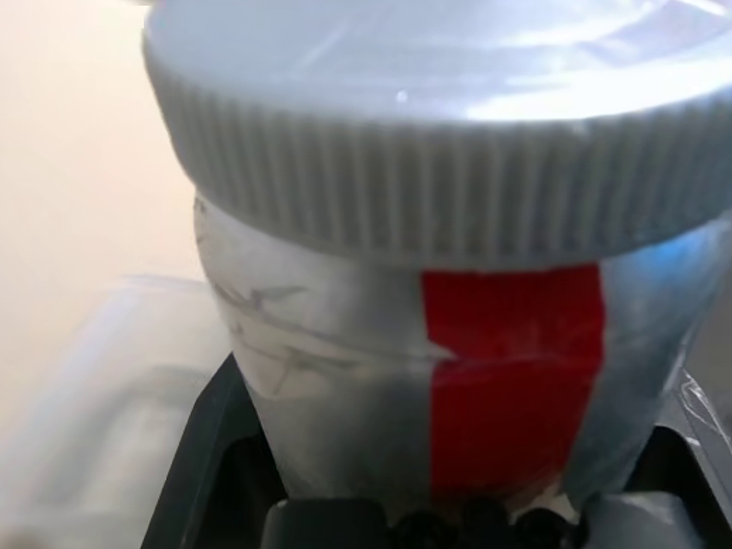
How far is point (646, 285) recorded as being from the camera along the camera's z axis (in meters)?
0.056

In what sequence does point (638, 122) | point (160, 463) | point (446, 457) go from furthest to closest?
point (160, 463)
point (446, 457)
point (638, 122)

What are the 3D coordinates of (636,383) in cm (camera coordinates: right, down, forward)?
(3.1, 1.3, 6.2)

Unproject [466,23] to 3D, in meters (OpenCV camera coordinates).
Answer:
(0.010, -0.024, 0.053)

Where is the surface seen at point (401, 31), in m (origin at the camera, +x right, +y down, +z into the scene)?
(0.003, -0.023, 0.053)

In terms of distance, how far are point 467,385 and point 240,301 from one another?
0.027 meters

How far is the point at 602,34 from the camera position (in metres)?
0.050

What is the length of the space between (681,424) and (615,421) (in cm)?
1.9

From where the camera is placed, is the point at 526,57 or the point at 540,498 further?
the point at 540,498

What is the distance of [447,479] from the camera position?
2.63 inches

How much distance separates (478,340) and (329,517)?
0.087ft

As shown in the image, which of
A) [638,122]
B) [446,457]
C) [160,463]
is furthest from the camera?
[160,463]

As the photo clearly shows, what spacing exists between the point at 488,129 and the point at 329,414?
38 millimetres

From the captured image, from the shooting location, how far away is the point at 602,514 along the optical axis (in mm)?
60

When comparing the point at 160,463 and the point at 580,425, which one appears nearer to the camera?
the point at 580,425

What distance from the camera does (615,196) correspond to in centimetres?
4.8

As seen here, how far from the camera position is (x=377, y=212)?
50mm

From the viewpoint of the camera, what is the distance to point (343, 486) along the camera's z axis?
0.073 meters

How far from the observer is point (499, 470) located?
6.6 centimetres

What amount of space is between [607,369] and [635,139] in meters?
0.026

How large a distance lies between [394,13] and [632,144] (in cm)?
2.6

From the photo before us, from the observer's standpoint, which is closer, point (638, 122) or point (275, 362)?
point (638, 122)

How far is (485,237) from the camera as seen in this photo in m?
0.051
